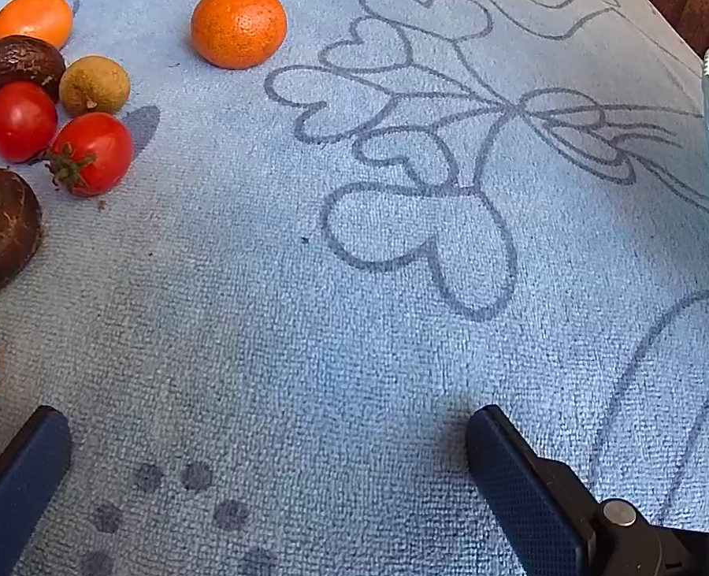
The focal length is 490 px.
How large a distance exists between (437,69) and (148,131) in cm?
12.7

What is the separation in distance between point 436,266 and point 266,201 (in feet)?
0.18

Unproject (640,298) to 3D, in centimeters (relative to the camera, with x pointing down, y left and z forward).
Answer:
(0.4, -10.1, 14.8)

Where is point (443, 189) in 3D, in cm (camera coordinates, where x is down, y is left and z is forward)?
(-3.2, -3.1, 15.9)

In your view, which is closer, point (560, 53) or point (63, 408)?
point (63, 408)

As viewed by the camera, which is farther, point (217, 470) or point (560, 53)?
point (560, 53)

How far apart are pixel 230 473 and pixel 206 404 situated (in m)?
0.02

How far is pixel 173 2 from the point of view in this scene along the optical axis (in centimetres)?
21.2

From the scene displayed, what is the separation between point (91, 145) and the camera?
12.4 cm

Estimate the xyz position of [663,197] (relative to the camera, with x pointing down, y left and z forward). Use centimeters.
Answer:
(-3.8, -14.1, 18.3)

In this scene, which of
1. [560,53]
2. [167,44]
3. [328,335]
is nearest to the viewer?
[328,335]

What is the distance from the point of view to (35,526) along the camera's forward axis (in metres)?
0.08

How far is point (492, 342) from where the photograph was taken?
0.13m

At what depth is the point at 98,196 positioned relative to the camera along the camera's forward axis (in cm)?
13.8

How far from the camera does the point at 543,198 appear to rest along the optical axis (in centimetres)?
16.5

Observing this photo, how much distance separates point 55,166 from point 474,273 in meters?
0.13

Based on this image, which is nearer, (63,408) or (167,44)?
(63,408)

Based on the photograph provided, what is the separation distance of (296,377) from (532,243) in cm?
8.9

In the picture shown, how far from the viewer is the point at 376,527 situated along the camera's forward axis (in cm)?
10.0

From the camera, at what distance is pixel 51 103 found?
137mm

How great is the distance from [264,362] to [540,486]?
71 mm

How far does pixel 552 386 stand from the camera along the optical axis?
12.6 cm

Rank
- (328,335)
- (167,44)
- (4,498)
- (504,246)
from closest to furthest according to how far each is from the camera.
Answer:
(4,498), (328,335), (504,246), (167,44)
